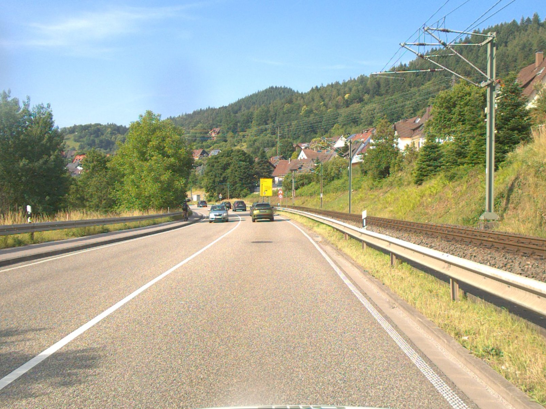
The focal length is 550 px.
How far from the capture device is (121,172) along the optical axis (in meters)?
60.2

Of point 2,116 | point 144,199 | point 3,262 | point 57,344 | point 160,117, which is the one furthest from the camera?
point 160,117

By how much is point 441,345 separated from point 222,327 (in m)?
2.53

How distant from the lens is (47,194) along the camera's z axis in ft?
174

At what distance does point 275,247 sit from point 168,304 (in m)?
10.4

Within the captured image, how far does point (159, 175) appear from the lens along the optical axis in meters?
49.1

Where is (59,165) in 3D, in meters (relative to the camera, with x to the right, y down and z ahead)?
(-20.23, -3.56, 52.23)

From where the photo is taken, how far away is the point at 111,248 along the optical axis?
18.5 metres

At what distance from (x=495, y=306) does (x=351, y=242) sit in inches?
437

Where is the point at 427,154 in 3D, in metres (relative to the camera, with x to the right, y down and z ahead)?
(14.26, -4.39, 50.87)

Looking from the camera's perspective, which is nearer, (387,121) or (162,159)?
(162,159)

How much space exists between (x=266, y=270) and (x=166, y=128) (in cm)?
4950

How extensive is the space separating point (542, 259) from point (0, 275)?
33.5 feet

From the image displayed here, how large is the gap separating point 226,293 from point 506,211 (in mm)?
17030

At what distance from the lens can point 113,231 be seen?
26.6 m

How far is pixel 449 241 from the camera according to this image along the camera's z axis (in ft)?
44.0

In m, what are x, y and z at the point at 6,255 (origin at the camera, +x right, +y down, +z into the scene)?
(-6.97, 1.27, 14.40)

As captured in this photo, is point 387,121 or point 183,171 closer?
point 183,171

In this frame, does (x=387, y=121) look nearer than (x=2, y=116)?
No

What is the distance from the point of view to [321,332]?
640cm

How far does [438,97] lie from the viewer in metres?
71.3

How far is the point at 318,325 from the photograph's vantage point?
681cm

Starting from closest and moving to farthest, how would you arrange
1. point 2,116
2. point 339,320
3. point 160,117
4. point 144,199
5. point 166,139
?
point 339,320 → point 144,199 → point 2,116 → point 166,139 → point 160,117
